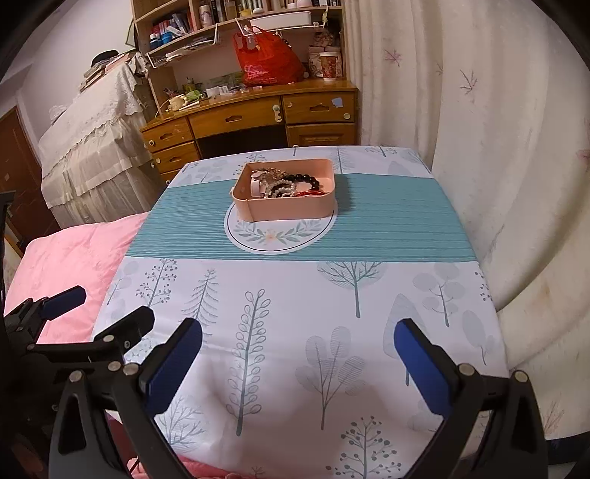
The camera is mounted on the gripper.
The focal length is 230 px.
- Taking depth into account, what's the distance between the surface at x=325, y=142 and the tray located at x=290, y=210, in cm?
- 84.6 centimetres
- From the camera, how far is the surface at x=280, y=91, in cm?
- 90.4 centimetres
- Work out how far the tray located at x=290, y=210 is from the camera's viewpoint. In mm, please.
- 377 millimetres
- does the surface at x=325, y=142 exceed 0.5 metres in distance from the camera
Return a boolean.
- True
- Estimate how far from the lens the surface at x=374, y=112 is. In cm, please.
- 67.4 centimetres
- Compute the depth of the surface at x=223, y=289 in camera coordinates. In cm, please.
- 31.2 centimetres
